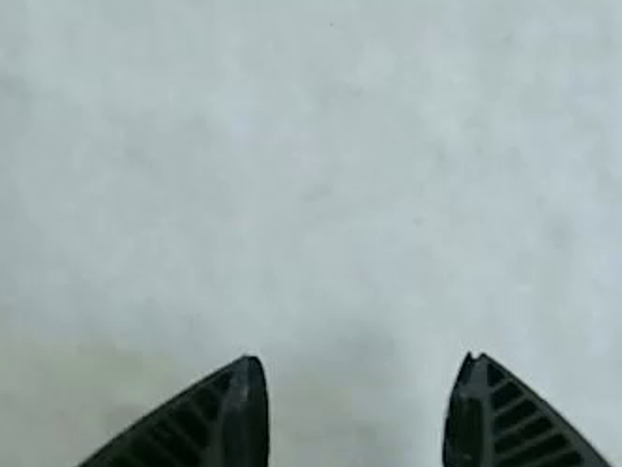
The depth at the point at <310, 55> is 8.2 inches.
From where the picture was taken, the point at <323, 38> is about 8.2 inches away.
The estimated depth of the point at <88, 424> from the camera is 7.4 inches.
The camera sees the point at <83, 145> at a depth of 7.9 inches.
